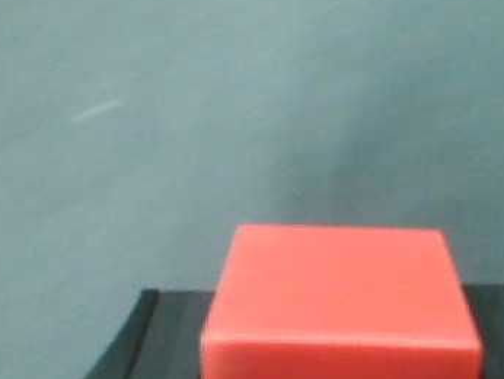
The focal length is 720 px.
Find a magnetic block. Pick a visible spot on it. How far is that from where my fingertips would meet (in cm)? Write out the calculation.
Where the fingertips would meet: pixel (328, 316), depth ≈ 12.0 cm
Magnetic block: pixel (343, 347), depth ≈ 8.4 cm
Ahead = object depth − fingertip depth = 8.4 − 12.0 = -3.6 cm
Right of the fingertips ≈ 0.2 cm
Down from the fingertips ≈ -0.5 cm
Straight-line distance = √(ahead² + right² + down²) = √((-3.6)² + 0.2² + (-0.5)²) = 3.6 cm
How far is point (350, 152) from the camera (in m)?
0.26
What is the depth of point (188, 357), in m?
0.10
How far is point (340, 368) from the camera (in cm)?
8.5
